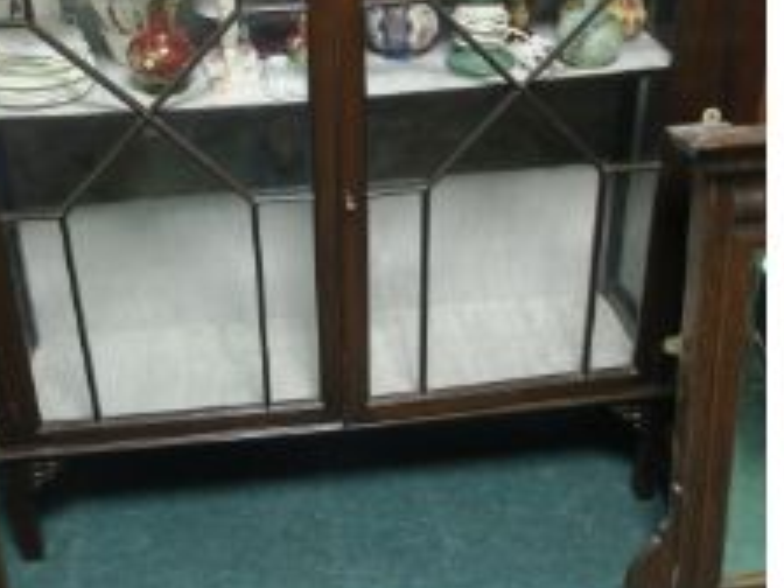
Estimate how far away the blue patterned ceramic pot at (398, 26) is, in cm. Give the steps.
Endpoints: (365, 30), (440, 30)
Physical span ≈ 10.3 cm
Span in pixels = 440 - 365 = 75 px
Focal length ≈ 1030 px
Depth = focal length * physical span / span in pixels = 1030 * 10.3 / 75 = 141.5 cm
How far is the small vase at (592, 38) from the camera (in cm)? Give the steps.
Endpoints: (558, 33), (624, 33)
Physical span ≈ 9.2 cm
Span in pixels = 624 - 558 = 66 px
Depth = focal length * physical span / span in pixels = 1030 * 9.2 / 66 = 143.6 cm
